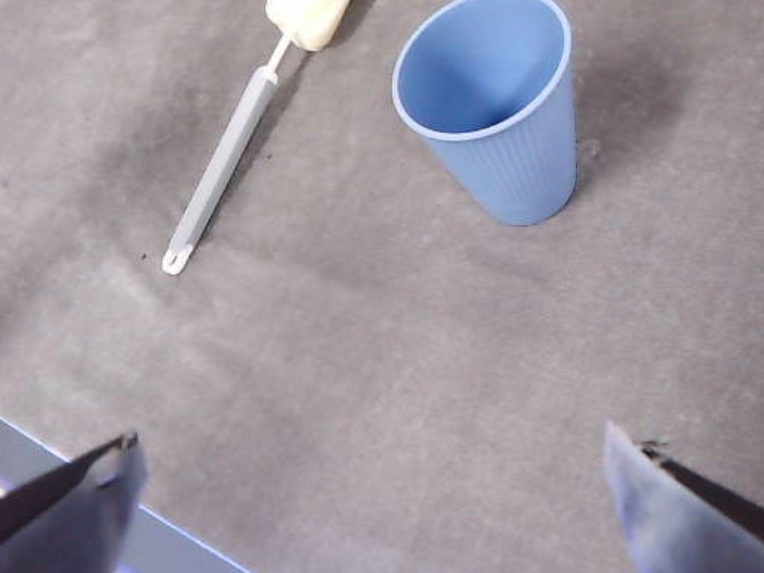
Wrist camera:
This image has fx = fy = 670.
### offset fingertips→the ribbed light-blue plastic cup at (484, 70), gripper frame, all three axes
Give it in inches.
2 to the right / 3 up / 10 forward

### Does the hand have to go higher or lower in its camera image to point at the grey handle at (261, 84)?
up

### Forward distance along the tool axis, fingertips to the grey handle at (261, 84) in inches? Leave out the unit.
16

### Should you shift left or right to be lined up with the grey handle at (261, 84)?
left

